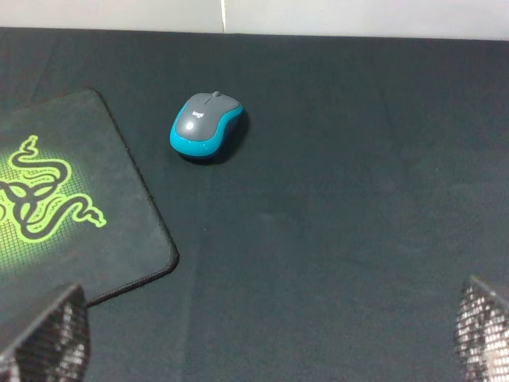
Width of the mouse near (205,119) please. In millimeters, please.
Approx. 56 mm.
What is the distance between the camera and the mouse near (205,119), in millimeters?
Approx. 487 mm.
